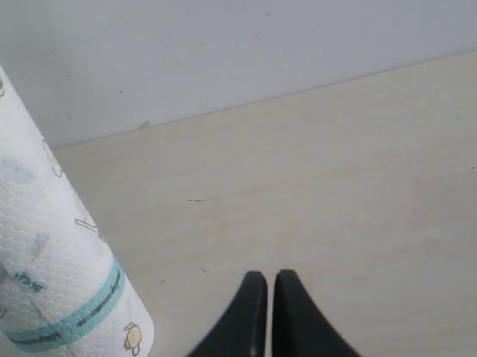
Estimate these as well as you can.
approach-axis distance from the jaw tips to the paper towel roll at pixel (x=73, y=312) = 13 cm
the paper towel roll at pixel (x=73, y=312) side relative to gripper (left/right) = Left
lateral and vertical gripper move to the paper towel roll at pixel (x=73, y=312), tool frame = Left by 12 cm; down by 10 cm
